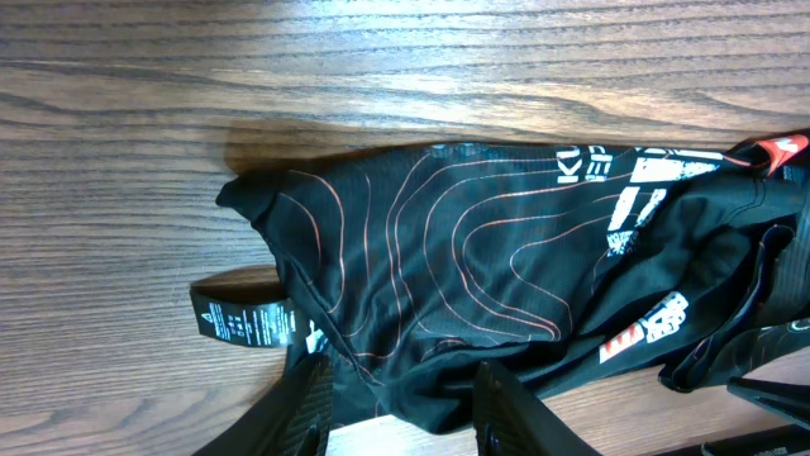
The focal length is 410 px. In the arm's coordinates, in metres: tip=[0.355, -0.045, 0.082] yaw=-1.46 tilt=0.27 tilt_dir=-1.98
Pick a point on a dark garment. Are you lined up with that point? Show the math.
Dark garment: at (563, 260)
Spot straight below the gripper: (358, 210)
Gap right in the picture ≈ 0.101 m
Gap up in the picture ≈ -0.044 m
Picture right, in the arm's axes = (cos(yaw), sin(yaw)) = (cos(-1.46), sin(-1.46)) = (0.111, -0.994)
Picture up, in the arm's axes = (-sin(yaw), cos(yaw)) = (0.994, 0.111)
Move = gap right × picture right + gap up × picture up = 0.101 × (0.111, -0.994) + (-0.044) × (0.994, 0.111) = (-0.033, -0.105) m
Goal = tip + move = (0.355, -0.045) + (-0.033, -0.105) = (0.322, -0.150) m
Distance to move = √((-0.033)² + (-0.105)²) = 0.110 m
Lined up (within 0.02 m)? 0.110 ≥ 0.02, so no
